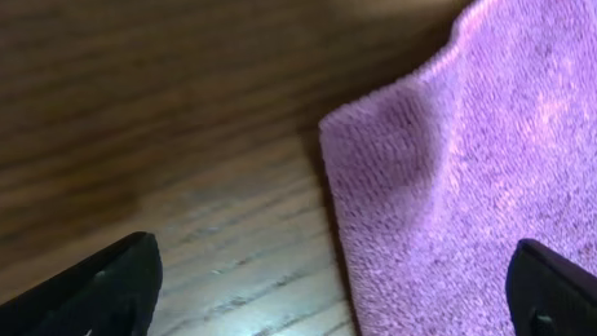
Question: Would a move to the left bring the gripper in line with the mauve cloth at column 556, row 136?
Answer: no

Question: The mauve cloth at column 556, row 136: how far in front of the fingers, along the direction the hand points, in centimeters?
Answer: About 7.1 centimeters, forward only.

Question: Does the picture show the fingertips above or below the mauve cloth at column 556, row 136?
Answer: In the picture, the fingertips are below the mauve cloth at column 556, row 136.

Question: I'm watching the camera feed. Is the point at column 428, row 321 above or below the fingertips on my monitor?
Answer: The point at column 428, row 321 appears below the fingertips in the image.

